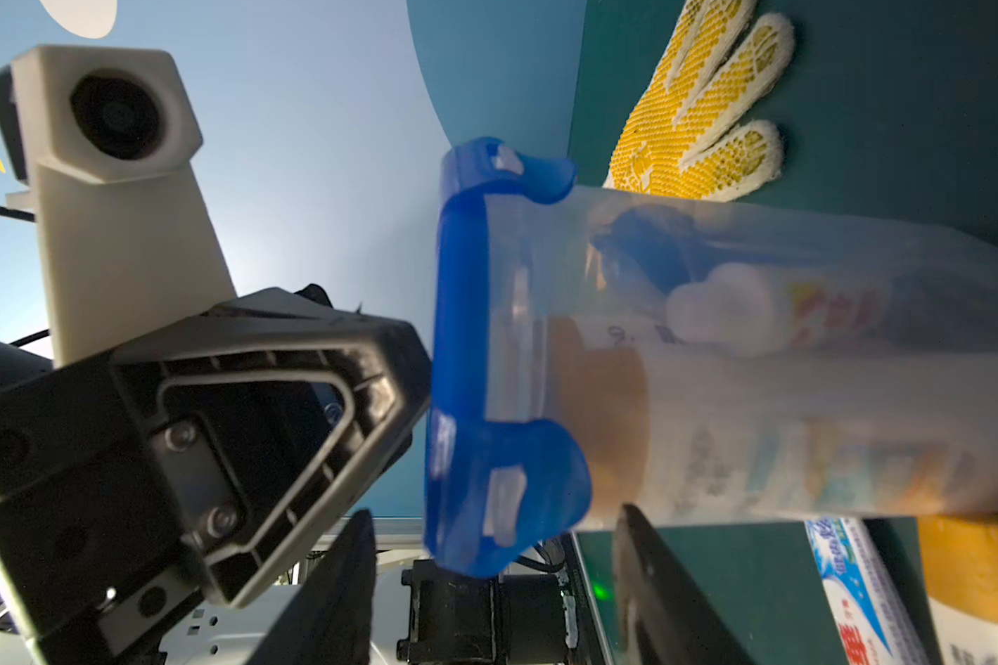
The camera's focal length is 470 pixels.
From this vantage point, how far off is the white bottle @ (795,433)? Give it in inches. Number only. 4
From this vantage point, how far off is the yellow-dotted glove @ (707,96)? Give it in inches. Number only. 10
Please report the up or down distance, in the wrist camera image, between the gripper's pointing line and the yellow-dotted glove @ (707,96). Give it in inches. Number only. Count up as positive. 2
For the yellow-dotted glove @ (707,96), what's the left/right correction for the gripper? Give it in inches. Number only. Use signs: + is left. -5
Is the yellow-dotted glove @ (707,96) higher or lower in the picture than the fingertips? higher
